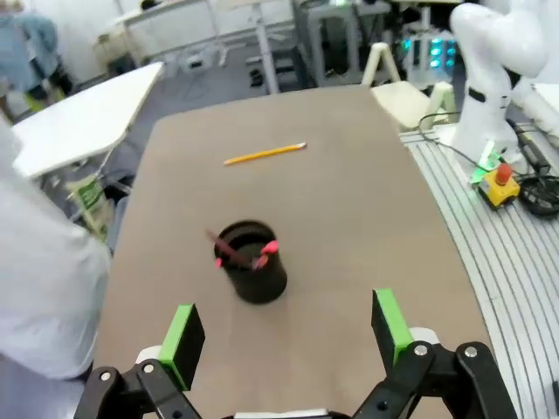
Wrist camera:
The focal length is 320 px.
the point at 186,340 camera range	12.5 centimeters.
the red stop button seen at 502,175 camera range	58.7 centimeters.
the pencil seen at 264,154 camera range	65.5 centimeters.
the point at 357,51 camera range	234.9 centimeters.
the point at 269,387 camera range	37.2 centimeters.
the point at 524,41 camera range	42.2 centimeters.
